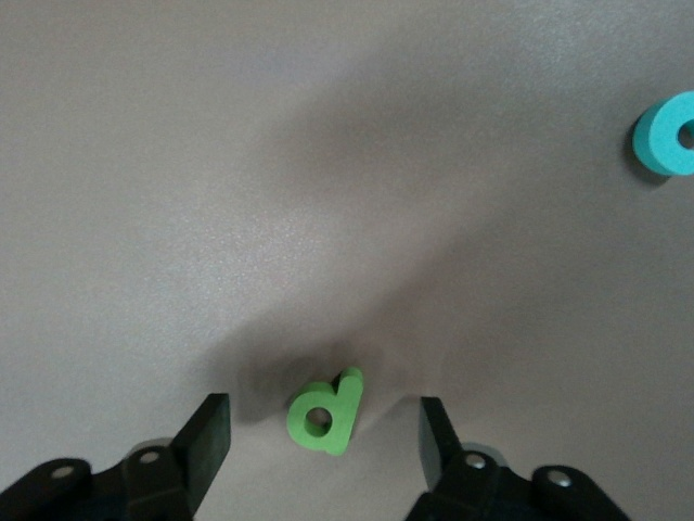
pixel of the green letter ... (325, 409)
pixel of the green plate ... green plate not visible
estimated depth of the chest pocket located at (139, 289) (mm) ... not in this picture
